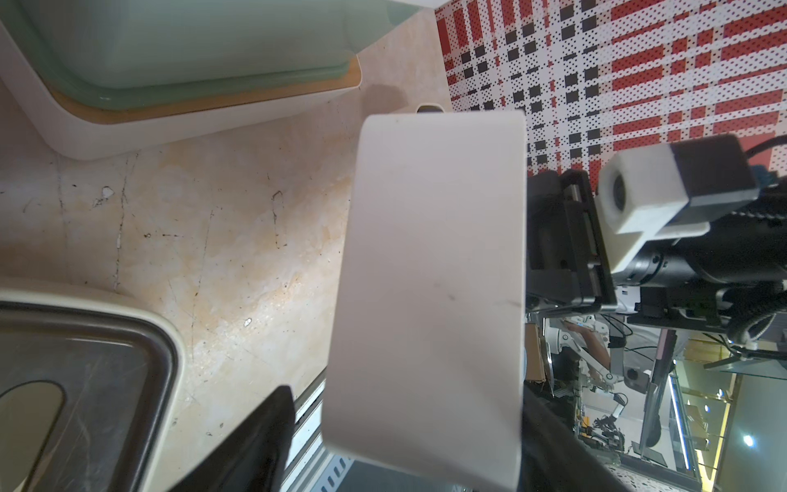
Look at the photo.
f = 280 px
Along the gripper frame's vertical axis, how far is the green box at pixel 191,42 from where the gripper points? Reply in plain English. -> According to the wrist camera, the green box at pixel 191,42 sits relative to the claw's center line at 10.6 centimeters up.
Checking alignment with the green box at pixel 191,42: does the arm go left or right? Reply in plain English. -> Compared with the jaws, the green box at pixel 191,42 is off to the left.
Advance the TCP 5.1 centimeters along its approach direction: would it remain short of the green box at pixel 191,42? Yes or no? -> Yes
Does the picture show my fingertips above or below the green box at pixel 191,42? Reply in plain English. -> In the picture, the fingertips are below the green box at pixel 191,42.
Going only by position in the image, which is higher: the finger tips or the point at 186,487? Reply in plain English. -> In the image, the finger tips appear higher than the point at 186,487.
